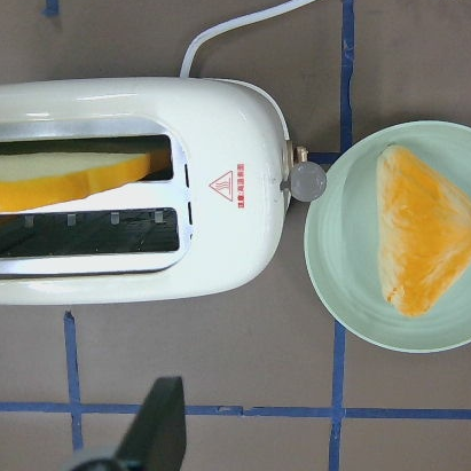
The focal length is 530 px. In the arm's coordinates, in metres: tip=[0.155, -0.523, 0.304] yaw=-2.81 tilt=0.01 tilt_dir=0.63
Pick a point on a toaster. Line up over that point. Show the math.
Toaster: pixel (194, 229)
Where the gripper would land: (313, 228)
Offset right in the image ≈ -0.069 m
Offset up in the image ≈ 0.024 m
Image right, in the arm's axes = (cos(yaw), sin(yaw)) = (cos(-2.81), sin(-2.81)) = (-0.946, -0.326)
Image up, in the arm's axes = (-sin(yaw), cos(yaw)) = (0.326, -0.946)
Move = offset right * image right + offset up * image up = -0.069 * (-0.946, -0.326) + 0.024 * (0.326, -0.946) = (0.073, 0.000) m
New position = tip + move = (0.155, -0.523) + (0.073, 0.000) = (0.228, -0.523) m
Length of the move = sqrt(0.073^2 + 0.000^2) = 0.073 m
Lined up to begin with (within 0.02 m)? 0.073 >= 0.02, so no
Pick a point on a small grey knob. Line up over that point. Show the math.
Small grey knob: pixel (308, 181)
Where the gripper would land: (313, 228)
Offset right in the image ≈ -0.005 m
Offset up in the image ≈ 0.048 m
Image right, in the arm's axes = (cos(yaw), sin(yaw)) = (cos(-2.81), sin(-2.81)) = (-0.946, -0.326)
Image up, in the arm's axes = (-sin(yaw), cos(yaw)) = (0.326, -0.946)
Move = offset right * image right + offset up * image up = -0.005 * (-0.946, -0.326) + 0.048 * (0.326, -0.946) = (0.020, -0.044) m
New position = tip + move = (0.155, -0.523) + (0.020, -0.044) = (0.175, -0.567) m
Length of the move = sqrt(0.020^2 + (-0.044)^2) = 0.048 m
Lined up to begin with (within 0.02 m)? 0.048 >= 0.02, so no
